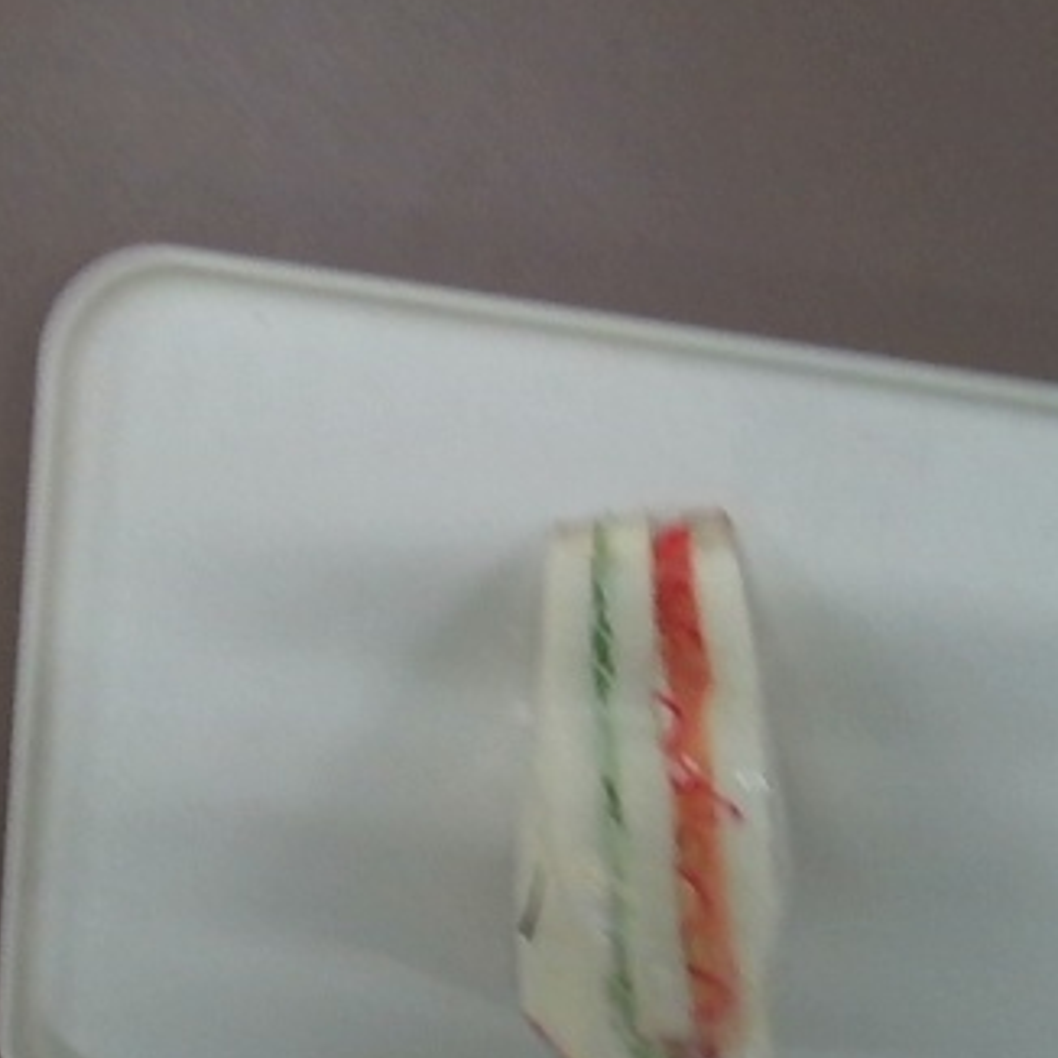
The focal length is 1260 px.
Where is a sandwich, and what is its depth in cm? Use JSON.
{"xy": [647, 825], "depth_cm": 28.5}
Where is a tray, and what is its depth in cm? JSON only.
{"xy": [264, 699], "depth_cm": 35.9}
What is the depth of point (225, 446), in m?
0.34
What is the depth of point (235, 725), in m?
0.36
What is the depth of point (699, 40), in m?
0.30
